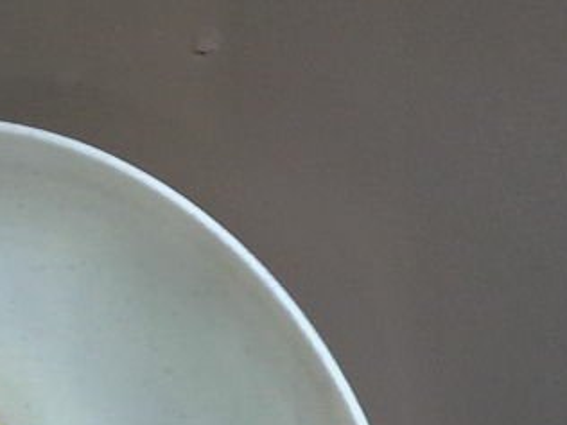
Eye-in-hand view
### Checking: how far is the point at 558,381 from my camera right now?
6.8 inches

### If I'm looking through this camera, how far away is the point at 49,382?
7.4 inches

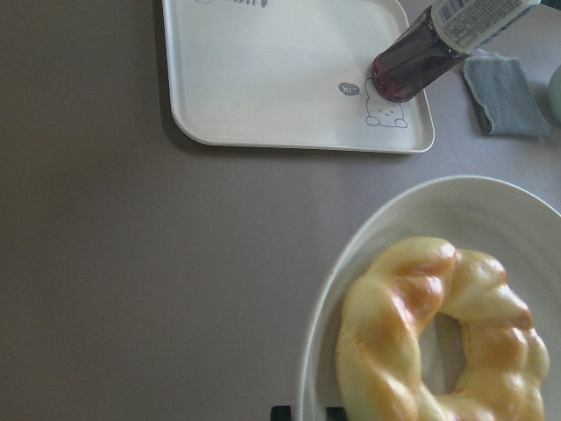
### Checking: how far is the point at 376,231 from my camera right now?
7.4 inches

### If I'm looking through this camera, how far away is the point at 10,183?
11.6 inches

